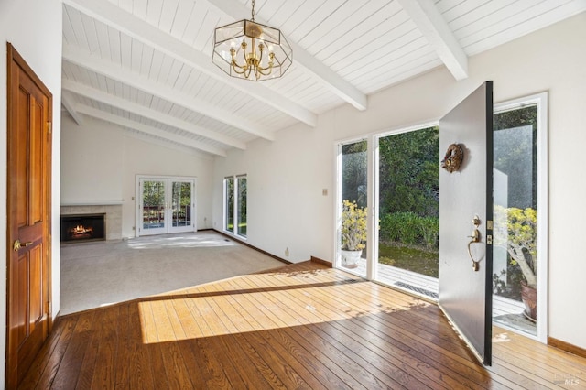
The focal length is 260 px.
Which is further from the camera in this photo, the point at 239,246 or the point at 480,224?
the point at 239,246

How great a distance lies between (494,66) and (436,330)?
98.8 inches

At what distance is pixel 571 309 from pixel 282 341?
2.29 meters

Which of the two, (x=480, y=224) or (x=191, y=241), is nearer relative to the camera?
(x=480, y=224)

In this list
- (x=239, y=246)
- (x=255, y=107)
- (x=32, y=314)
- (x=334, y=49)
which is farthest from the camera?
(x=239, y=246)

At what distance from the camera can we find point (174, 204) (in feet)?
29.8

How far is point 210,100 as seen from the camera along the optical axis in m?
4.70

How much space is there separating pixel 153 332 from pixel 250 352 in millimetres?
944

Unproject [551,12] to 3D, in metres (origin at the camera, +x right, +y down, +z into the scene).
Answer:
(2.01, -1.42, 2.05)

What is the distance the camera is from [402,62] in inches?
115

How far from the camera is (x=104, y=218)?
7.68 metres

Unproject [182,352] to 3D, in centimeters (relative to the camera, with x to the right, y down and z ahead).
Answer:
(-86, 123, 207)

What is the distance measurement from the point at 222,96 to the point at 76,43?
6.41ft

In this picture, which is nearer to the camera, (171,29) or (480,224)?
(480,224)

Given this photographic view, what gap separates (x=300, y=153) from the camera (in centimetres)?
511

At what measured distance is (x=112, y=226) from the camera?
7711 millimetres

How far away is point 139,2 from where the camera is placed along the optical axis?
260 cm

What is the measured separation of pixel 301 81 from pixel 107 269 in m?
4.77

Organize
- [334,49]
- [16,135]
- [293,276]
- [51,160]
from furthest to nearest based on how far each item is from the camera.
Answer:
1. [293,276]
2. [334,49]
3. [51,160]
4. [16,135]

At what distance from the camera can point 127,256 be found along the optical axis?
5.87 m

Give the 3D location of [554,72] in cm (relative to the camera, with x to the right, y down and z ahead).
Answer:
(211, -99, 214)

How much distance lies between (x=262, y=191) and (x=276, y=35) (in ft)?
15.4

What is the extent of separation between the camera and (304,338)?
2293 mm
